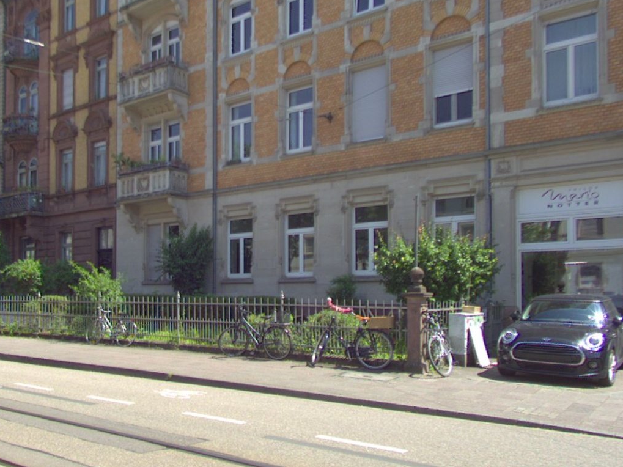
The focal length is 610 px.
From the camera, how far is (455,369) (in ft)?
36.6

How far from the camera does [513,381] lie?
33.6 feet

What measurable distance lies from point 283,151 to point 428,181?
508cm

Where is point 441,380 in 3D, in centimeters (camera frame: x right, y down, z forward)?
(200, 227, 1006)

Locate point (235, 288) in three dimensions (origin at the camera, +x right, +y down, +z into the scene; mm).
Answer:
(-2663, 1862, 21228)

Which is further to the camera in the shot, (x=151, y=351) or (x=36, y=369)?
(x=151, y=351)

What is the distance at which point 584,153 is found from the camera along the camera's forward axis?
1611cm

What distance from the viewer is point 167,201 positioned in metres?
21.9

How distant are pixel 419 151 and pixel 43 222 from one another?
18117 millimetres

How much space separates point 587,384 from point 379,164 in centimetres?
988

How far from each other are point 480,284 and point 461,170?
4312mm

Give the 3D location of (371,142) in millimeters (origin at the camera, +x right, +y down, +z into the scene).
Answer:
(1684, -2599, 19007)

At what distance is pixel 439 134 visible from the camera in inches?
708

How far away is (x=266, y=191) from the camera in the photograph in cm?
2085

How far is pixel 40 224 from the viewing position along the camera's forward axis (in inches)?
1073

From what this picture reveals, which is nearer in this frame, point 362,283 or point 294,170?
point 362,283

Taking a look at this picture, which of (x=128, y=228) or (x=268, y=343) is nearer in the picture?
(x=268, y=343)

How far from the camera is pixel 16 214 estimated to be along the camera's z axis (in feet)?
88.2

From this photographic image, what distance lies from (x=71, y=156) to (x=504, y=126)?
1833cm

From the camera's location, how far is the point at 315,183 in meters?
19.9

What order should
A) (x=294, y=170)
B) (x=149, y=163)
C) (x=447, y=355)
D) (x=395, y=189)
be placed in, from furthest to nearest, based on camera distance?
1. (x=149, y=163)
2. (x=294, y=170)
3. (x=395, y=189)
4. (x=447, y=355)

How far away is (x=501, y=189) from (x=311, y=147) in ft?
19.6

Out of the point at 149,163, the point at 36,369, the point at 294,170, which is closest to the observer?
the point at 36,369
